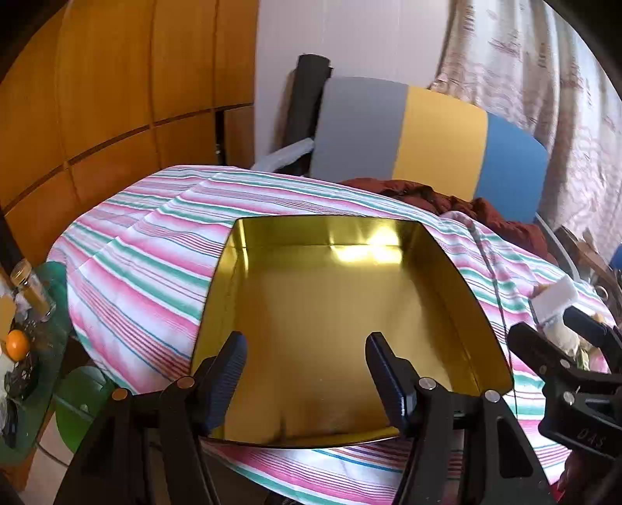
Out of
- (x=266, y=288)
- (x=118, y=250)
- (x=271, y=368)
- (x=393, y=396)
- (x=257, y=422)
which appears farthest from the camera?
(x=118, y=250)

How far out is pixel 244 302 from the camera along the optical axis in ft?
0.887

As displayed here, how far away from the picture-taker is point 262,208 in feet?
1.457

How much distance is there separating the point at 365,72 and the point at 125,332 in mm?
1379

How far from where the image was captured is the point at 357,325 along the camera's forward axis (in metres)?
0.252

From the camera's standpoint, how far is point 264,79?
42.83 inches

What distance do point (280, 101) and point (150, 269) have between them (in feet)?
4.366

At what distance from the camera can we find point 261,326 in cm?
24.9

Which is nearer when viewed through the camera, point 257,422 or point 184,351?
point 257,422

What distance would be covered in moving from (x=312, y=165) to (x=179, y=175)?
0.641 meters

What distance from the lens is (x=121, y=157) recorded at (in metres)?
0.571

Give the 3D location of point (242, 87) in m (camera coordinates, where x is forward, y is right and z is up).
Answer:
(1.030, -0.357, 1.048)

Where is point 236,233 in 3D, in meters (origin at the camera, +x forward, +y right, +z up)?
(0.309, -0.092, 0.051)

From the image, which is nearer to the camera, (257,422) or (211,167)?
(257,422)

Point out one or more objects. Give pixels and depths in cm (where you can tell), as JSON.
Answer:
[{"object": "white sponge block", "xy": [554, 299]}, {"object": "empty gold tin box", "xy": [334, 310], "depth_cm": 26.7}, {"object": "glass jar", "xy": [30, 291]}, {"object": "low green side table", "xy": [58, 324]}, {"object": "orange", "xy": [17, 343]}]

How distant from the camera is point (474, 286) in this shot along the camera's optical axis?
0.304 metres

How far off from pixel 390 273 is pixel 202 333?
25.0 cm

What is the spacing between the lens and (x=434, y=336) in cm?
23.9
